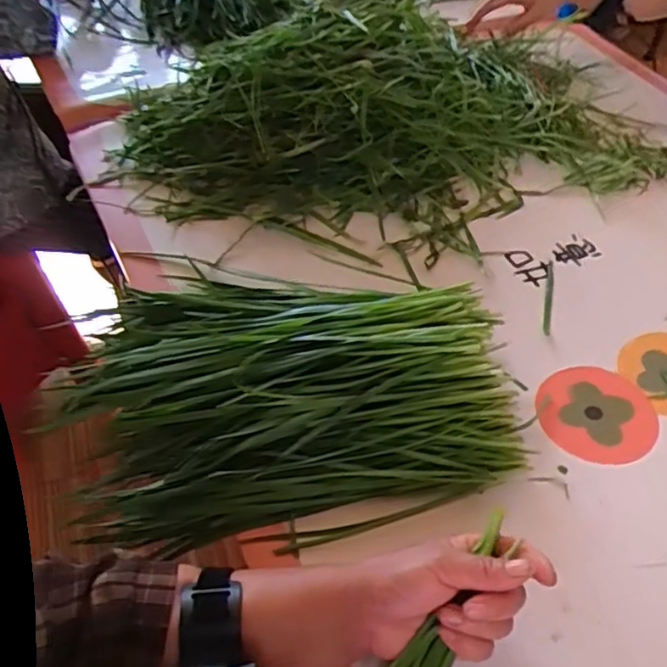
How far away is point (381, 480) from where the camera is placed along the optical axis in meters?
0.48

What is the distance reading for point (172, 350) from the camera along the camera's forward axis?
0.53 metres

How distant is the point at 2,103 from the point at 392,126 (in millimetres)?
607

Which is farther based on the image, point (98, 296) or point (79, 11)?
point (98, 296)

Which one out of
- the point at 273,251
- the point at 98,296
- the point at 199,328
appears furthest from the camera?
the point at 98,296

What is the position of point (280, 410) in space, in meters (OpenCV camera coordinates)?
(-0.039, 0.057, 0.483)

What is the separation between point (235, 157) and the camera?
688mm

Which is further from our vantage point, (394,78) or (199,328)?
(394,78)

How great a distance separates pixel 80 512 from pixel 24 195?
629mm

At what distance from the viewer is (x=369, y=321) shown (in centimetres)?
50.8

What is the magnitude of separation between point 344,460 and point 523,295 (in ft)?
0.86

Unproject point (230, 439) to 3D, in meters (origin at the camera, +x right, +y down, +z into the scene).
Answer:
(-0.076, 0.078, 0.479)

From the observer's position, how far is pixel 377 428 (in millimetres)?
482

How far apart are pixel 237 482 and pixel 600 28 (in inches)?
32.98

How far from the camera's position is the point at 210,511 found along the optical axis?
465 millimetres

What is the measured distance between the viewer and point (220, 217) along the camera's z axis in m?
0.68

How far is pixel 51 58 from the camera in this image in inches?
33.88

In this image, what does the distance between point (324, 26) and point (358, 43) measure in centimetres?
4.1

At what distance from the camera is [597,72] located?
2.964 ft

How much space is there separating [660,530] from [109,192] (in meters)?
0.61

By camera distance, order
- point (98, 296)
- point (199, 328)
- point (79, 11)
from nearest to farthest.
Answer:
point (199, 328), point (79, 11), point (98, 296)

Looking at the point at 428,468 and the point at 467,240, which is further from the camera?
the point at 467,240

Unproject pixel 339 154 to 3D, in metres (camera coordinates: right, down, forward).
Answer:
(0.007, -0.189, 0.693)
